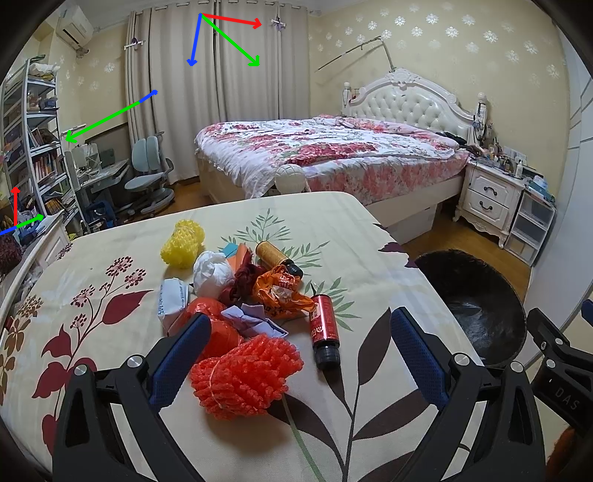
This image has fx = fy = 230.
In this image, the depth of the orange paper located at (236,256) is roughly 282 mm.
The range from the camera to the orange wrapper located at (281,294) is 199 mm.
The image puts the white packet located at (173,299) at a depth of 210 mm.
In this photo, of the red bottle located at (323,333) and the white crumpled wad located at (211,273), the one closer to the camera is the red bottle.
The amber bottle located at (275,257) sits 266 mm from the camera.
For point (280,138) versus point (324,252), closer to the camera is point (324,252).
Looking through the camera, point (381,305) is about 227 mm away.
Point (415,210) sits 1232 mm from the camera.
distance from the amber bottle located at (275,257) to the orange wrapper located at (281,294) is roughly 73 mm
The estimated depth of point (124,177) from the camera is 2082 mm.
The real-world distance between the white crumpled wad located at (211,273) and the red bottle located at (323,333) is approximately 126 mm.
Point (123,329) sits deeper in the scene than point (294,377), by 31 mm.
